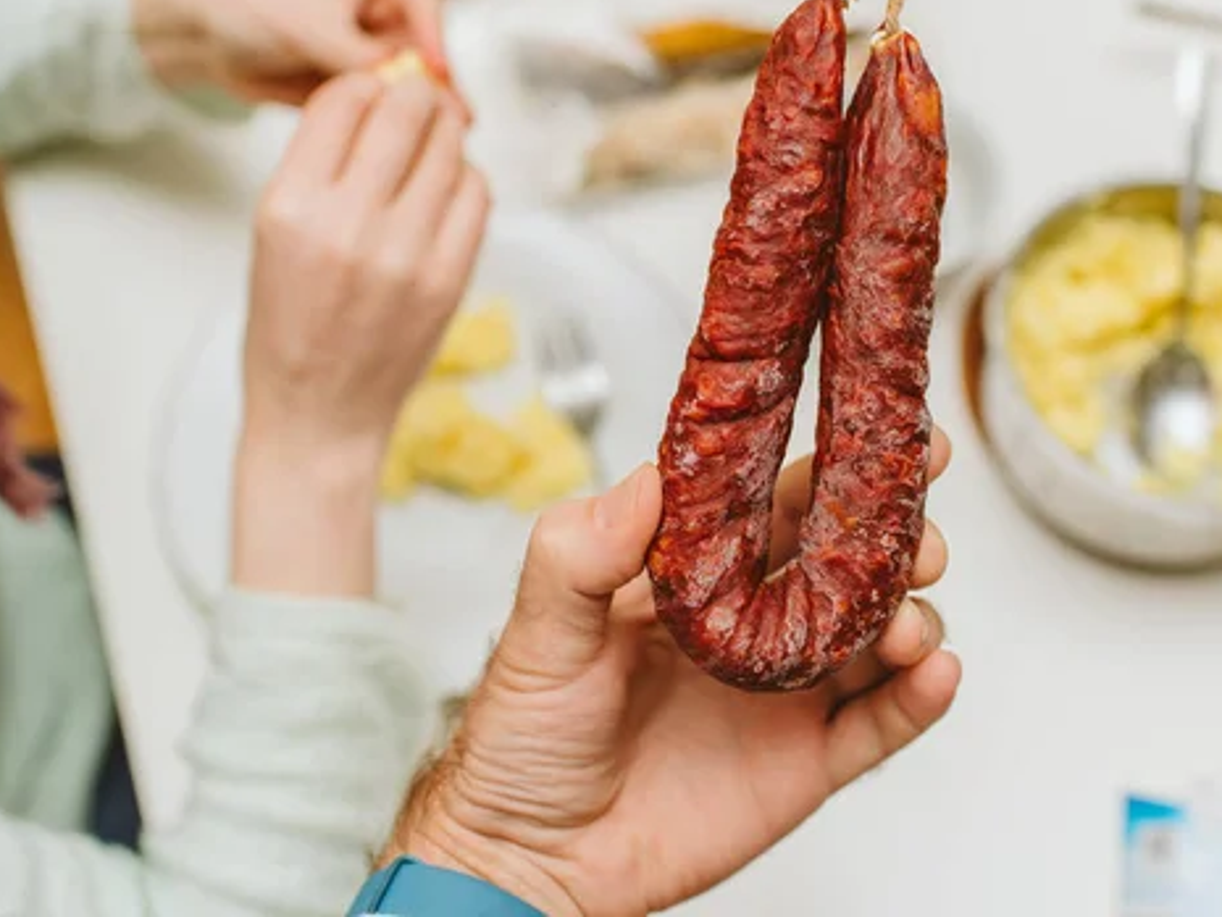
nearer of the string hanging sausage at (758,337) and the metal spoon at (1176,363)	string hanging sausage
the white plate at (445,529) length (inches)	10
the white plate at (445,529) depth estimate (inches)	34
